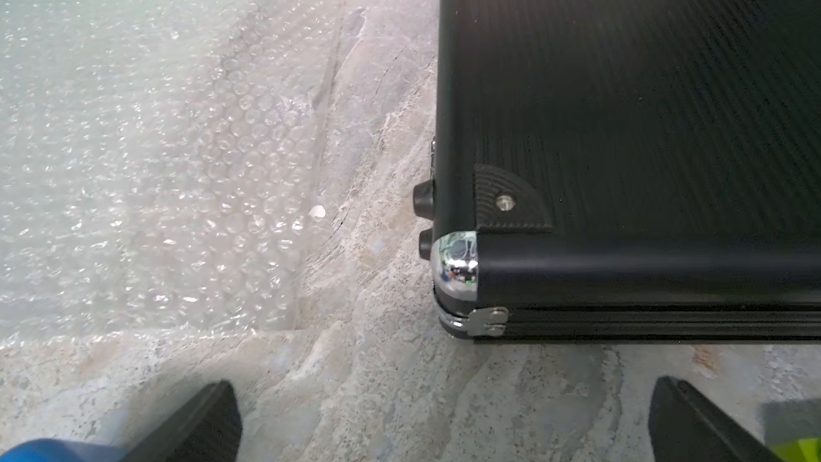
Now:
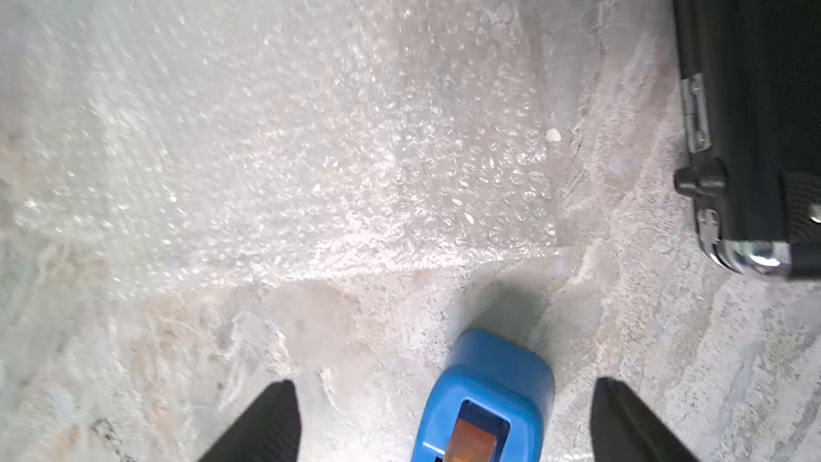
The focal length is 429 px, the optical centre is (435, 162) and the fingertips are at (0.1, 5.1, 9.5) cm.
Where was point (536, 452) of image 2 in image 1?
out of view
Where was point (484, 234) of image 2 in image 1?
[197, 300]
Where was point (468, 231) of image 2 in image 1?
[177, 295]
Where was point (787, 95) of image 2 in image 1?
[488, 119]
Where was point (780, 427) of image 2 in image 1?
out of view
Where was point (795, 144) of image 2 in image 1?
[489, 147]
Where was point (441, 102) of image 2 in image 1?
[206, 159]
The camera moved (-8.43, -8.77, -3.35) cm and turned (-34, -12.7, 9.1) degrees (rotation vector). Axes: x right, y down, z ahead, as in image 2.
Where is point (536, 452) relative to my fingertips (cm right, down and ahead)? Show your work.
Match in image 1: out of view, so can't triangulate
Depth ~ 18.6 cm
Right of the camera ~ 4.3 cm
Down from the camera ~ 11.7 cm
Offset = (right, down, depth) - fingertips = (4.3, 11.7, 18.6) - (0.1, 5.1, 9.5) = (4.2, 6.6, 9.1) cm
Between the fingers? no
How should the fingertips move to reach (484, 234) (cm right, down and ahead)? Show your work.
Match in image 1: (197, 300)
Lens distortion: small
Without the rotation = (197, 300) rotated by (34, 12.7, -9.1) degrees = (318, 63)
Parallax in y = 63 - 234 = -171 px
Pixels from centre = 63 - 162 = -99 px
Depth = (focal length * move down - pixels from centre * move ahead) / parallax = (429 * (-8.77) - (-99) * (-3.35)) / (-171) = (-3762.33 - 331.65) / (-171) = -4093.98 / (-171) = 23.9 cm
Right of the camera ~ 2.7 cm
Down from the camera ~ 3.7 cm
Offset = (right, down, depth) - fingertips = (2.7, 3.7, 23.9) - (0.1, 5.1, 9.5) = (2.6, -1.4, 14.4) cm
Between the fingers? no
